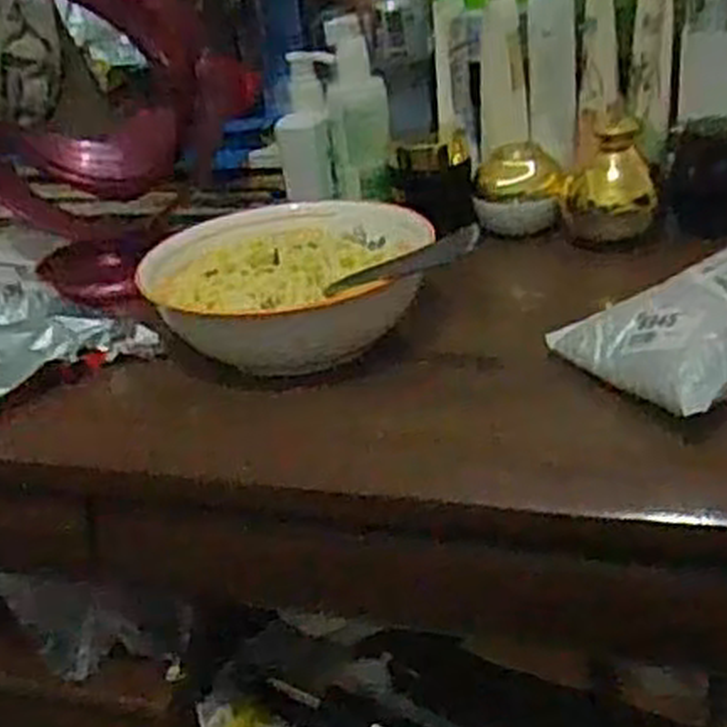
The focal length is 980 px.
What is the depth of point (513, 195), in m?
0.70
